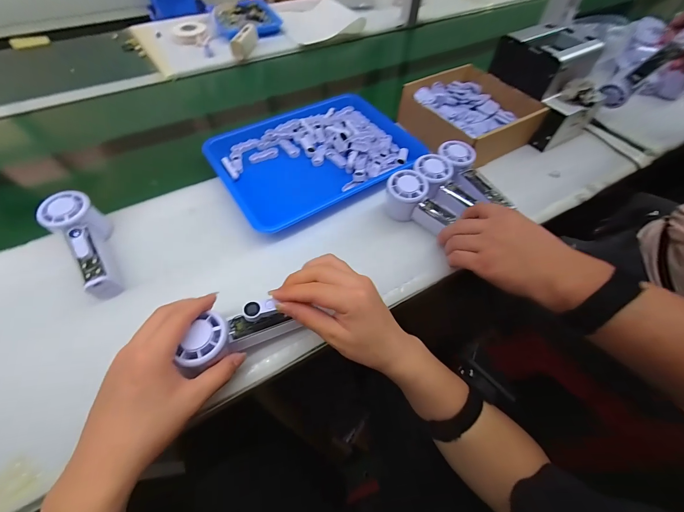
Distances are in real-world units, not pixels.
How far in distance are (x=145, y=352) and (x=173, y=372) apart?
29 millimetres

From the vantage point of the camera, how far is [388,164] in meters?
0.515

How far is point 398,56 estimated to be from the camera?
1.015m

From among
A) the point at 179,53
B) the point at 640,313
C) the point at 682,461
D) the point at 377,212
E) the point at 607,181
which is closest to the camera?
the point at 640,313

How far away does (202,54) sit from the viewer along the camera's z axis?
2.418ft

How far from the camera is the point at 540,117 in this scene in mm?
529

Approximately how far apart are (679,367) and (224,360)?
0.385 metres

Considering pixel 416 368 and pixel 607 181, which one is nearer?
pixel 416 368

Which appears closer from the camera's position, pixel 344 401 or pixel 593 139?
pixel 593 139

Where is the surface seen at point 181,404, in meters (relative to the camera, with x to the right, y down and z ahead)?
(-0.136, 0.127, 0.247)

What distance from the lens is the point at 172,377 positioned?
0.251 metres

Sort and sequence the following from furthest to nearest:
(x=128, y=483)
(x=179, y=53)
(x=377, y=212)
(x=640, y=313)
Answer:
(x=179, y=53) → (x=377, y=212) → (x=640, y=313) → (x=128, y=483)

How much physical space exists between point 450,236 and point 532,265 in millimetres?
100

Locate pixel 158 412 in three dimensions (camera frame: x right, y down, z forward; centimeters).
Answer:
(-14.7, 12.6, 23.3)

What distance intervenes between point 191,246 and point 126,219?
0.352 ft

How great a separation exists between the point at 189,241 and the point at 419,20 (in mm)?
1031

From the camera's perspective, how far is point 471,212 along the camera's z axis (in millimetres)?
395

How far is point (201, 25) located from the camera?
797 millimetres

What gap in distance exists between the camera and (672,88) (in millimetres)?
701

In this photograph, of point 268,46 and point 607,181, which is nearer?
point 607,181

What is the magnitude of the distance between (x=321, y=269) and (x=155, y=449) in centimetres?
20.0

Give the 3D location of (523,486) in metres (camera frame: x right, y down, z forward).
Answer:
(0.180, 0.230, 0.289)

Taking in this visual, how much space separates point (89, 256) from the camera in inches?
14.25
